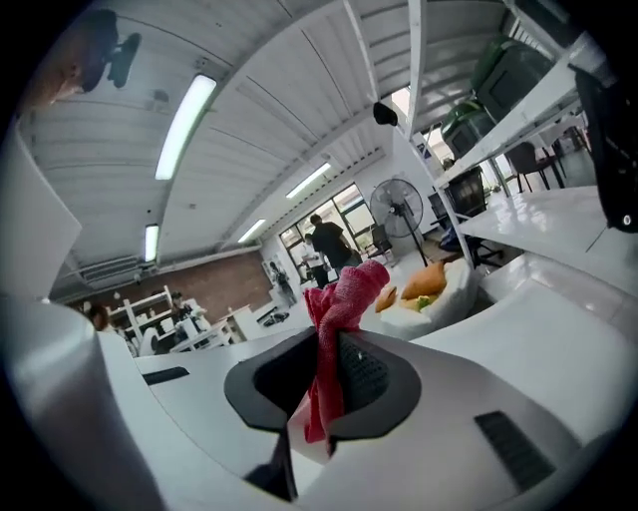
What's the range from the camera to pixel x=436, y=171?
Roughly 3.26 m.
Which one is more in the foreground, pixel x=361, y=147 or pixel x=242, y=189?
Pixel x=242, y=189.
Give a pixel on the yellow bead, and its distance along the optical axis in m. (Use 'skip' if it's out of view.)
skip
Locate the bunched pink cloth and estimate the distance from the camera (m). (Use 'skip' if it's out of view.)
x=351, y=288, 0.10 m
